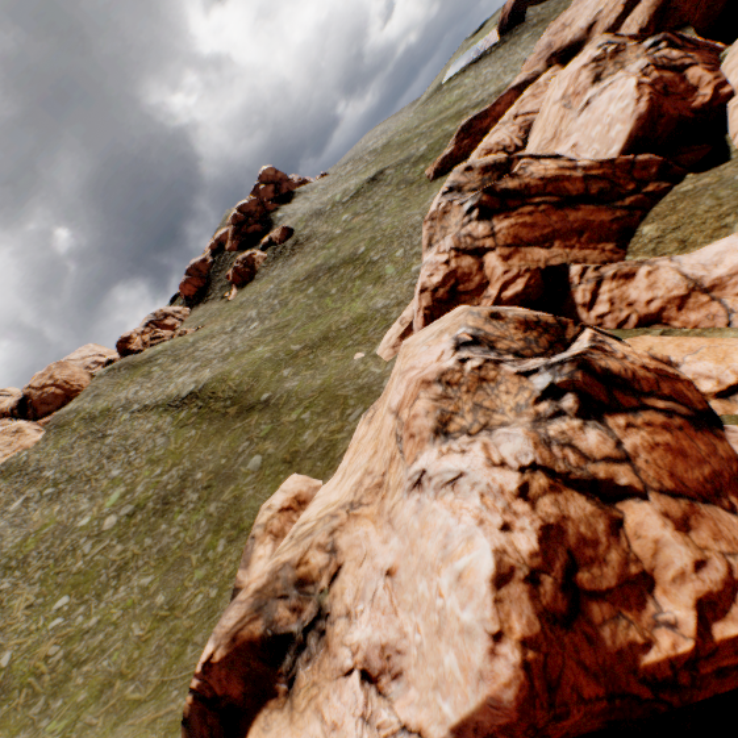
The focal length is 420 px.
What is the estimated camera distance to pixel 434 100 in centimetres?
7462

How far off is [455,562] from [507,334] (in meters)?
9.26

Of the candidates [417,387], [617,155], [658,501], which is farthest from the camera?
[617,155]

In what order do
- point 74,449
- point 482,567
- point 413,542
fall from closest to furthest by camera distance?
point 482,567 → point 413,542 → point 74,449

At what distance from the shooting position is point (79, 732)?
18.3 meters

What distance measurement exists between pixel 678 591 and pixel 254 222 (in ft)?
235

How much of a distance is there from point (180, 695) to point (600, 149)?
125 feet

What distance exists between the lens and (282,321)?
44.7 metres

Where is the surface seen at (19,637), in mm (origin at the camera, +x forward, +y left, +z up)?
(25738, 21528, -16486)

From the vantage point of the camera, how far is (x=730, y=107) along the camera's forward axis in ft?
78.7

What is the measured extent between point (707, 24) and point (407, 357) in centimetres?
4140

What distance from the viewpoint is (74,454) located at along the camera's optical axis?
4258 centimetres

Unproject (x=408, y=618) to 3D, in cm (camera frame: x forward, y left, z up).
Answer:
(1226, -114, -728)

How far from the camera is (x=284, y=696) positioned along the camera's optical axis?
14393 millimetres

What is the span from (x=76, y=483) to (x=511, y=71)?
236 ft

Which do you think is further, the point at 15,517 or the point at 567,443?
the point at 15,517

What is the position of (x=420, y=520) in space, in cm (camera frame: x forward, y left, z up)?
(1258, -152, -452)

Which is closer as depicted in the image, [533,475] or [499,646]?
[499,646]

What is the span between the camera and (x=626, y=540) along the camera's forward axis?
33.6 feet

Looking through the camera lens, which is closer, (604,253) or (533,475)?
(533,475)

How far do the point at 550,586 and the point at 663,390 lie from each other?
863 centimetres

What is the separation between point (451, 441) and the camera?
13543mm

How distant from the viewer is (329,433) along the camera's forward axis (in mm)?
26185
